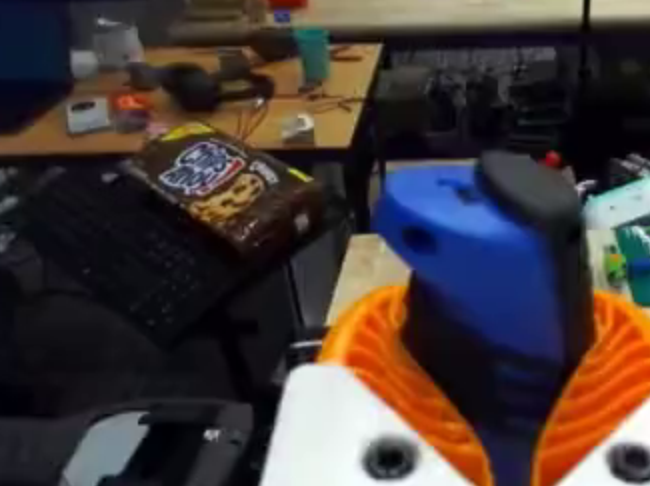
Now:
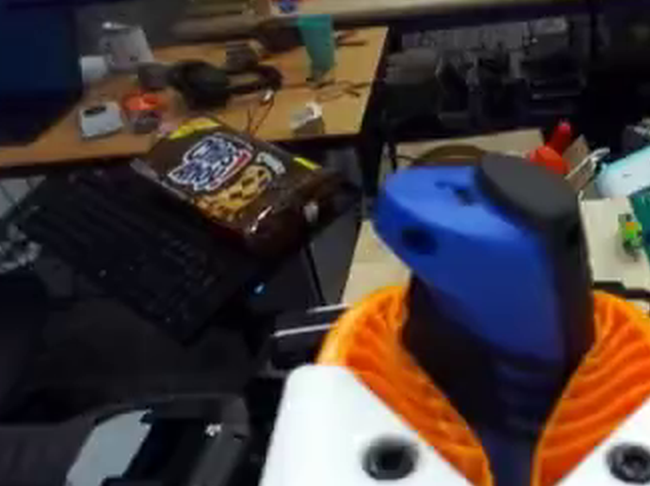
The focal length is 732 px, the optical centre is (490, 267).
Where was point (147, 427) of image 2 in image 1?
[144, 428]
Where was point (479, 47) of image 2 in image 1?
[468, 69]
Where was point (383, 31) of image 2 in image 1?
[377, 47]
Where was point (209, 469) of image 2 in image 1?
[205, 472]
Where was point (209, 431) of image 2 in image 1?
[207, 435]
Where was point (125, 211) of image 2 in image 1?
[112, 210]
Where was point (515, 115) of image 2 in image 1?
[500, 139]
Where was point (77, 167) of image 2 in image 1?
[61, 161]
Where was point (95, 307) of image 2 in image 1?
[63, 303]
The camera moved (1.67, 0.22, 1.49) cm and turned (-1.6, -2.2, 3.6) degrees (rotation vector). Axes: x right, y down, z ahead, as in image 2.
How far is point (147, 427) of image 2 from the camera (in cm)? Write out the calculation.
Same point in image 1: (144, 428)
Lens distortion: small
With the camera's turn undone = (144, 428) rotated by (1.6, 2.2, -3.6) degrees = (190, 424)
Disparity in x = 190 − 147 = 43 px
Pixels from centre = 190 − 490 = -300 px
Depth = (focal length × move right − pixels from centre × move ahead) ÷ disparity = (732 × 1.67 − (-300) × 1.49) ÷ 43 = (1222.44 − (-447)) ÷ 43 = 1669.44 ÷ 43 = 38.8 cm
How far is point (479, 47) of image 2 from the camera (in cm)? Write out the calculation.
Same point in image 1: (468, 69)
Lens distortion: small
With the camera's turn undone = (468, 69) rotated by (1.6, 2.2, -3.6) degrees = (483, 48)
Disparity in x = 483 − 479 = 4 px, too small to triangulate
Depth ≈ 296.8 cm
